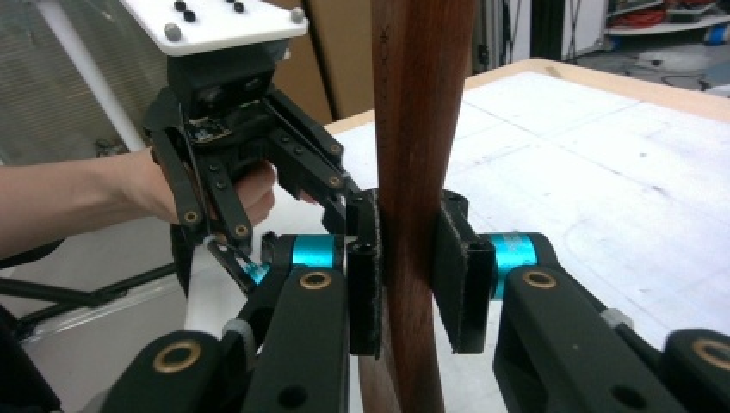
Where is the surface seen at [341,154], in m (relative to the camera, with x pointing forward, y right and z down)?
(0.215, -0.013, -0.030)

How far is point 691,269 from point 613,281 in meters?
0.045

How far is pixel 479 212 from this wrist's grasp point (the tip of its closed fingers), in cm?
22.5

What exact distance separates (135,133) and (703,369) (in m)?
2.392

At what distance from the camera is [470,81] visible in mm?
636

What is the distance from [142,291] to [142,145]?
977mm

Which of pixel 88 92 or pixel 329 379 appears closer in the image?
pixel 329 379

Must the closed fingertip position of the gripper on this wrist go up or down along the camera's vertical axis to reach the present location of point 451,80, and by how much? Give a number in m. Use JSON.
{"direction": "up", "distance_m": 0.035}

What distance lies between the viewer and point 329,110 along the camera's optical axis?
200.1cm

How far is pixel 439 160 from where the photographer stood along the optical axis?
87mm

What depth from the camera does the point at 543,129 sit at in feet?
1.351

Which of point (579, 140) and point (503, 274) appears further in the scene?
point (579, 140)

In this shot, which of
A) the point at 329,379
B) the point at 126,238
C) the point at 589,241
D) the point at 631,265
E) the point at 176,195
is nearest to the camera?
the point at 329,379

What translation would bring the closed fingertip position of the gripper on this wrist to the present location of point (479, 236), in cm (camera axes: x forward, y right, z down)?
(-2.3, 1.9, -0.1)

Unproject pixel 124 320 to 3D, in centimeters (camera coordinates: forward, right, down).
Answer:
(132.6, -85.7, 40.9)

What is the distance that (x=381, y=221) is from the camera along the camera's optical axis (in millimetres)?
95

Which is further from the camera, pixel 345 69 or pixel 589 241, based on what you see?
pixel 345 69

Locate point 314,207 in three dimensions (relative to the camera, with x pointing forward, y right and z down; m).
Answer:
(0.386, -0.052, 0.001)

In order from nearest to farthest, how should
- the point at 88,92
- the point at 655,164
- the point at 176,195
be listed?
the point at 176,195, the point at 655,164, the point at 88,92

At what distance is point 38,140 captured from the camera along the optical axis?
85.24 inches

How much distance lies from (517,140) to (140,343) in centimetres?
132.9

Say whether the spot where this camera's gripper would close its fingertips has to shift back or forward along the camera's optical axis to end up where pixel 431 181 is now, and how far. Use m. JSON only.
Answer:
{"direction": "back", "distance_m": 0.024}

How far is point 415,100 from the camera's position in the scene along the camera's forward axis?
80 millimetres

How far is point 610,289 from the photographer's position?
0.229 m

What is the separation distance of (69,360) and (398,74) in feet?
5.251

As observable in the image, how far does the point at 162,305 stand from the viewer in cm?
135.8

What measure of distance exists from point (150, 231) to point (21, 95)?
1134 mm
